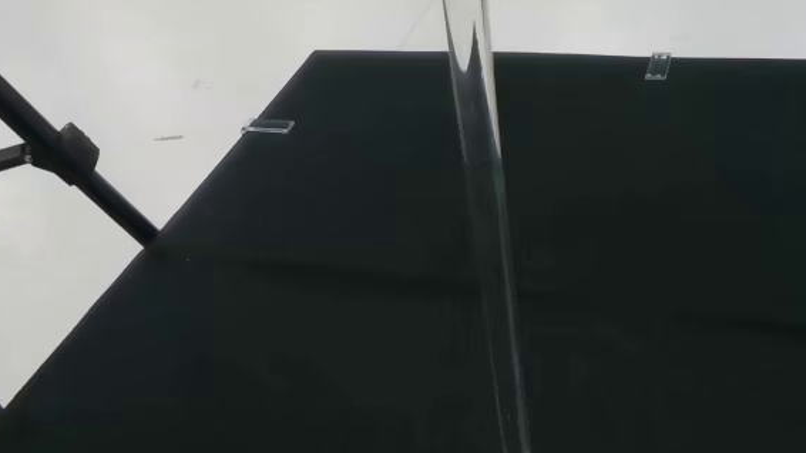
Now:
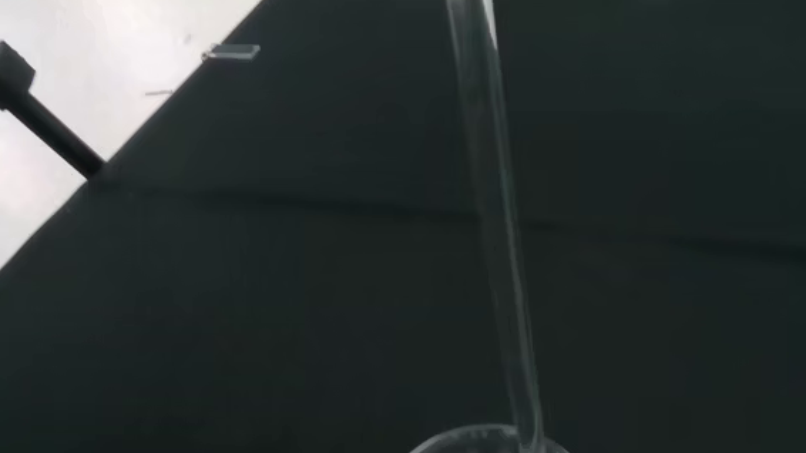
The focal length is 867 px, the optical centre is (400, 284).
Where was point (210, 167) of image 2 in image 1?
[255, 237]
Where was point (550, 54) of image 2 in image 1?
[561, 135]
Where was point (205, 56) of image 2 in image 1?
[244, 130]
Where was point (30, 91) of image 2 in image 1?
[95, 169]
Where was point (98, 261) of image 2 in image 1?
[160, 325]
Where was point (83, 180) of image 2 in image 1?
[140, 248]
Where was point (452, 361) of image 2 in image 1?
[486, 421]
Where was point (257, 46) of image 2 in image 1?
[291, 121]
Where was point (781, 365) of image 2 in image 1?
[774, 428]
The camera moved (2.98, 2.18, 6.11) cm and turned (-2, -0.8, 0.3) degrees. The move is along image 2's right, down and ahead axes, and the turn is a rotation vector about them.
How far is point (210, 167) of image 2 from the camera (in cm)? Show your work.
Match in image 1: (255, 237)
Lens distortion: small
Without the rotation = (255, 237) rotated by (2, 0.8, -0.3) degrees = (267, 207)
Disparity in x = 267 - 210 = 57 px
Pixels from centre = 267 - 400 = -133 px
Depth = (focal length * move right - pixels from centre * move ahead) / disparity = (867 * 2.98 - (-133) * 6.11) / 57 = (2583.66 - (-812.63)) / 57 = 3396.29 / 57 = 59.6 cm
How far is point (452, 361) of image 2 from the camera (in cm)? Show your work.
Match in image 1: (486, 421)
Lens distortion: small
Without the rotation = (486, 421) rotated by (2, 0.8, -0.3) degrees = (498, 390)
Disparity in x = 498 - 452 = 46 px
Pixels from centre = 498 - 400 = 98 px
Depth = (focal length * move right - pixels from centre * move ahead) / disparity = (867 * 2.98 - 98 * 6.11) / 46 = (2583.66 - 598.78) / 46 = 1984.88 / 46 = 43.1 cm
